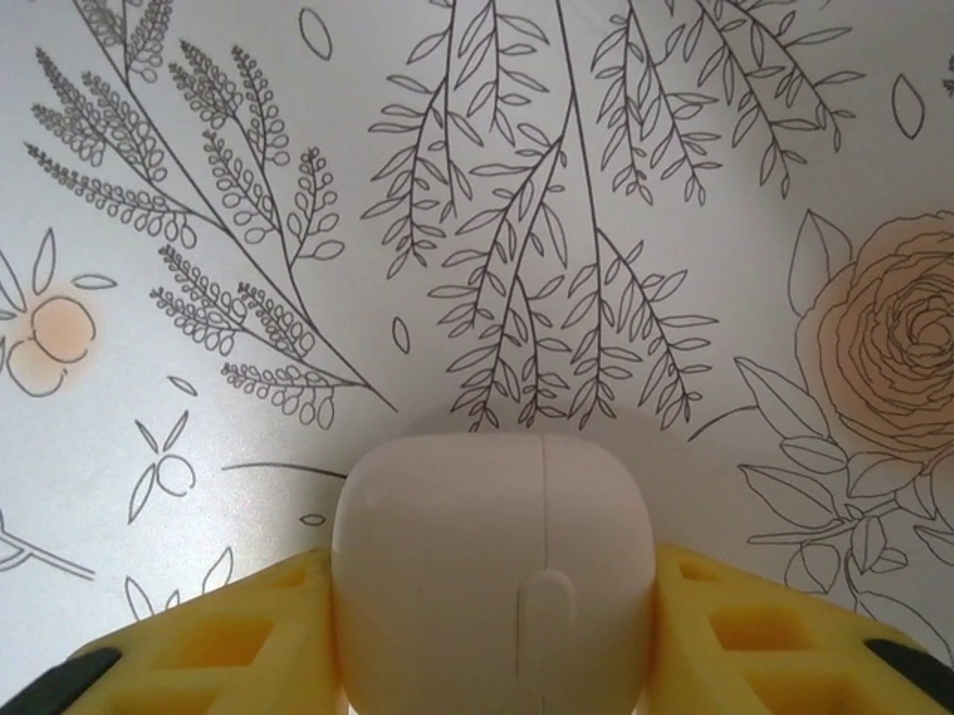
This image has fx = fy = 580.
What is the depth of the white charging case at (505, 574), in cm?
7.8
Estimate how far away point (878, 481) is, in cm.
9.3
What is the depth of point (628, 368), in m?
0.092
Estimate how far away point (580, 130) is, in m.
0.088
